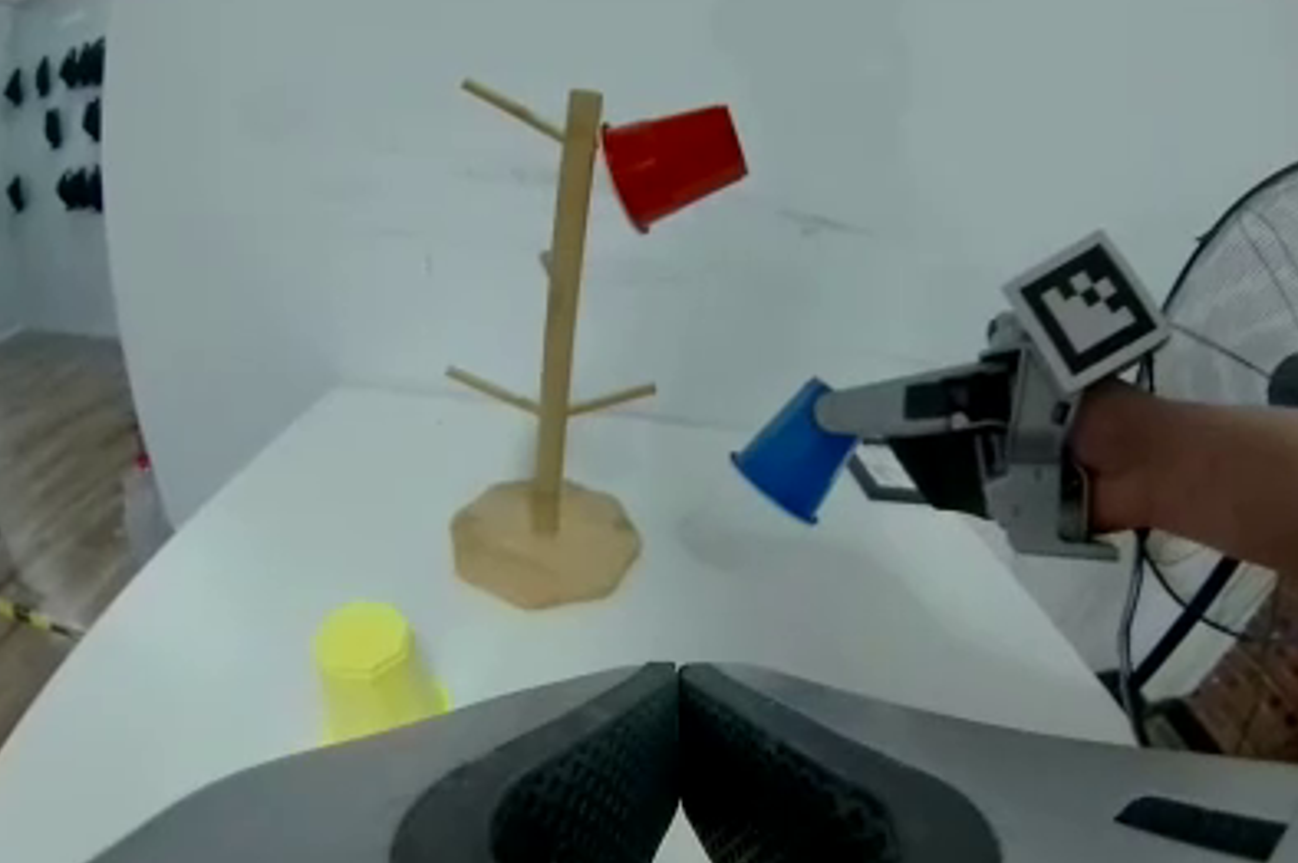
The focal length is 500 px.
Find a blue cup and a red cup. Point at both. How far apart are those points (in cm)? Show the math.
Blue cup: at (792, 449), depth ~ 29.3 cm
Red cup: at (677, 166), depth ~ 27.0 cm
Difference in the image plane ~ 17.9 cm
Depth difference = 29.3 - 27.0 = 2.3 cm
Total distance = sqrt(difference in the image plane**2 + depth difference**2) = sqrt(17.9**2 + 2.3**2) = 18.0 cm
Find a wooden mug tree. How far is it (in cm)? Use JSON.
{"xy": [551, 423], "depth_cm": 36.0}
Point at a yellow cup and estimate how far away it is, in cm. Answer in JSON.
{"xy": [373, 657], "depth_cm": 20.6}
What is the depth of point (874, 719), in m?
0.078
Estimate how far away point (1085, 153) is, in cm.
53.4
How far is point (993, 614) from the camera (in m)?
0.408
